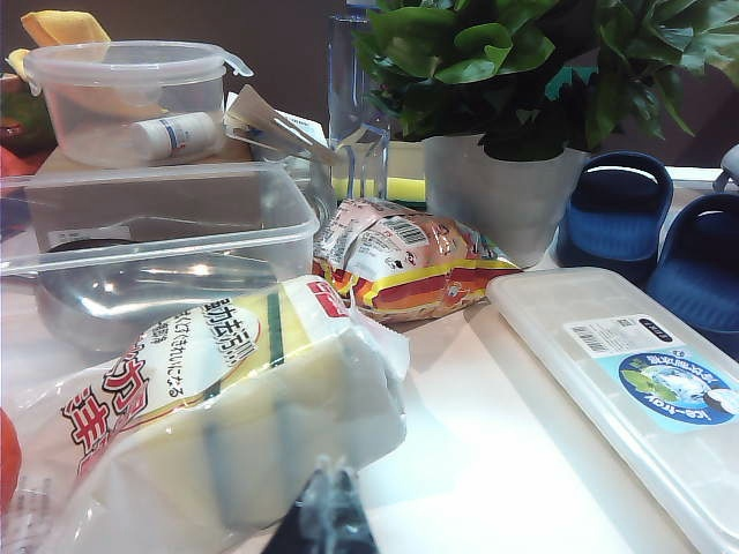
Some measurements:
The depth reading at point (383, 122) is 505 mm.
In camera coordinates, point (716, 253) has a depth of 470 mm.
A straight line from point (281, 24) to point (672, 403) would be 558 mm long.
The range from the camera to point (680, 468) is 258 mm.
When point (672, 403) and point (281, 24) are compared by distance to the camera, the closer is point (672, 403).
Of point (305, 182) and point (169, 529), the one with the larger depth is point (305, 182).
